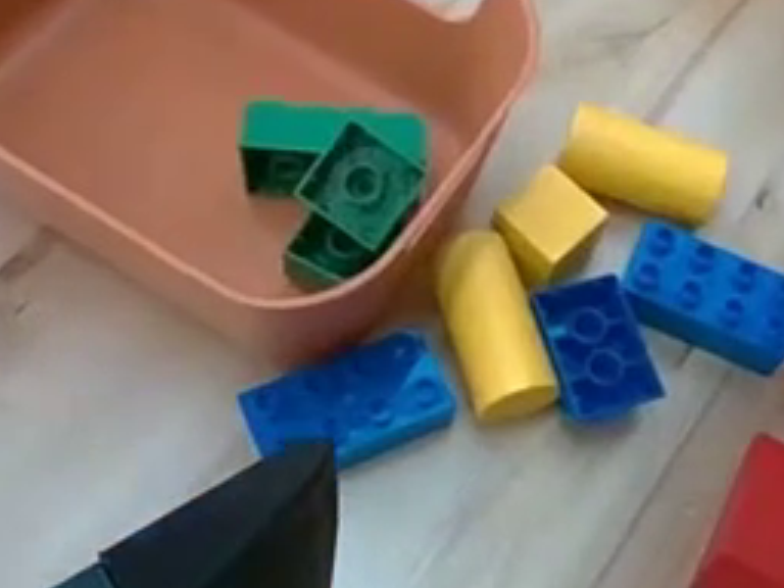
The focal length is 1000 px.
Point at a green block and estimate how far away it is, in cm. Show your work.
Pixel: (362, 188)
Edge pixels: (336, 225), (391, 147)
Size in pixels = √((391 − 336)² + (225 − 147)²) = 95 px
Real size ≈ 3.2 cm
Distance = focal length × real size ÷ size in pixels = 1000 × 3.2 ÷ 95 = 33.7 cm
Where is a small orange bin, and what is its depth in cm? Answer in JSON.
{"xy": [75, 38], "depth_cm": 38.8}
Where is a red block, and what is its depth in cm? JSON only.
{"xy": [757, 558], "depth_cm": 31.1}
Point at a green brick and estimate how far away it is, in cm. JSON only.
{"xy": [292, 130], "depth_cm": 34.6}
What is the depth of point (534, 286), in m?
0.355
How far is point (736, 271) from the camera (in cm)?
35.6
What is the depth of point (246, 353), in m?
0.343
